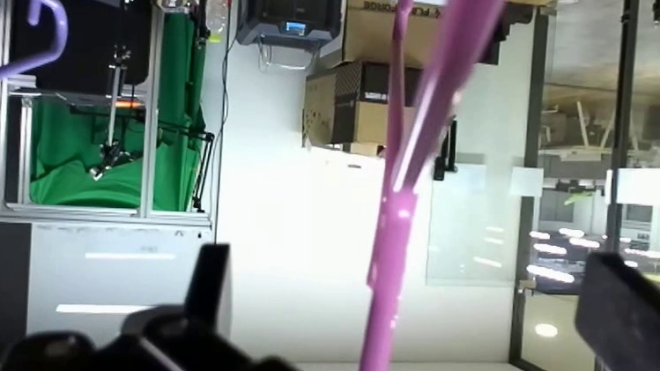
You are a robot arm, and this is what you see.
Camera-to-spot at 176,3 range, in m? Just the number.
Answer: 1.68
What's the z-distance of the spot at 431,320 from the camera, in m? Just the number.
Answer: 4.73
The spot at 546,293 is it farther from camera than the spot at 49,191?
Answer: Yes
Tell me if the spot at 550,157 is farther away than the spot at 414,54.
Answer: Yes
